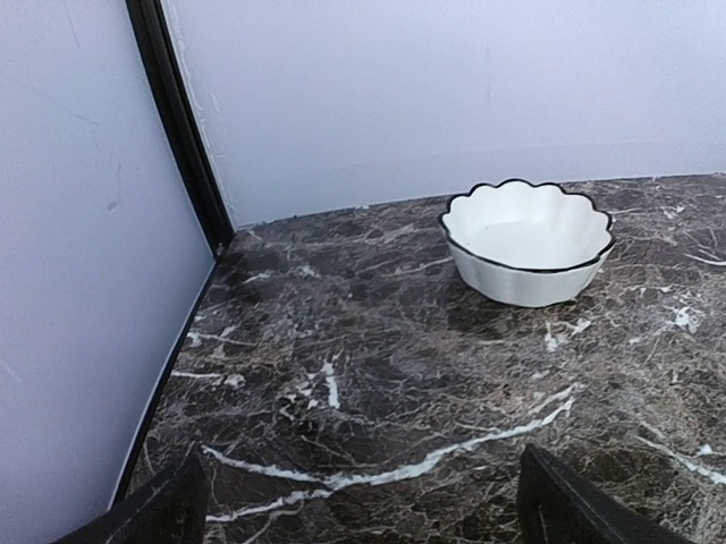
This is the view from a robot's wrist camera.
I need to know which is nearer the camera, the spot at pixel [57, 88] or the spot at pixel [428, 447].
A) the spot at pixel [428, 447]
B) the spot at pixel [57, 88]
A)

Work out how far the spot at pixel [218, 138] is from the camera's viewpoint.
A) 43 centimeters
B) 92 centimeters
A)

So is the spot at pixel [233, 292] further from the camera than 82 centimeters, would you say?
A) No
B) Yes
A)

Depth check: is the spot at pixel [38, 307] in front of the spot at pixel [537, 145] from the camera's point of view?
A) No
B) Yes
B)

does the spot at pixel [454, 450] exceed 30 centimeters in distance from the camera
A) Yes
B) No
B)

What's the straight distance from the spot at pixel [218, 138] over to the spot at pixel [38, 307]?
A) 70 centimeters
B) 30 centimeters
C) 46 centimeters
D) 106 centimeters
B)

